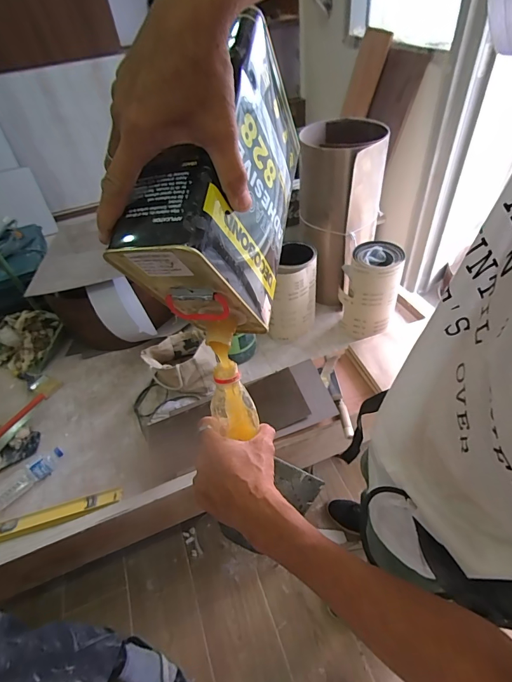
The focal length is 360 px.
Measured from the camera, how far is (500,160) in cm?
191.7

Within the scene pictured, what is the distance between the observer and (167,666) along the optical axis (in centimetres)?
100.6

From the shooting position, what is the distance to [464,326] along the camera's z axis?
30.2 cm

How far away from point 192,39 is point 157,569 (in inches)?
54.85

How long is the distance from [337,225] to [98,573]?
1448 mm

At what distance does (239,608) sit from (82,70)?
259.2cm

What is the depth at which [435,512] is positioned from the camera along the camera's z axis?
34.1cm

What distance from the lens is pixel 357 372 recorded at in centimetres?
114.2

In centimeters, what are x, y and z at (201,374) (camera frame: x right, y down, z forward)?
(-17.9, 11.1, 118.4)

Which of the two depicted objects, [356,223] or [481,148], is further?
[481,148]

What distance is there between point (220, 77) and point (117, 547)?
1.210 metres

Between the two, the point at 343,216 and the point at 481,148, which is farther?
the point at 481,148

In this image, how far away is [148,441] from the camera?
3.660ft

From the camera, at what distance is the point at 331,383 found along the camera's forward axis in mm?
1090

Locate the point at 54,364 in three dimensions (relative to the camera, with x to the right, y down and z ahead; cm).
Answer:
(-78.0, 9.4, 141.5)

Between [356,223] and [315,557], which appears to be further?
[356,223]

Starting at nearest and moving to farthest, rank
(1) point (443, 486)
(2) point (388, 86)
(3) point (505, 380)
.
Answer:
(3) point (505, 380), (1) point (443, 486), (2) point (388, 86)

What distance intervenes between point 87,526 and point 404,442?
90.5 centimetres

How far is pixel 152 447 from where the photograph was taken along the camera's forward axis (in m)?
1.104

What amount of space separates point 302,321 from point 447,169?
1.082m

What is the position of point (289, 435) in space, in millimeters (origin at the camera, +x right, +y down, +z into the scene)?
(98, 271, 1022)

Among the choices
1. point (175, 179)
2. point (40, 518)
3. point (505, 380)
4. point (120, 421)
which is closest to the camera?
point (505, 380)

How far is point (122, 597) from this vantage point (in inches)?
46.47
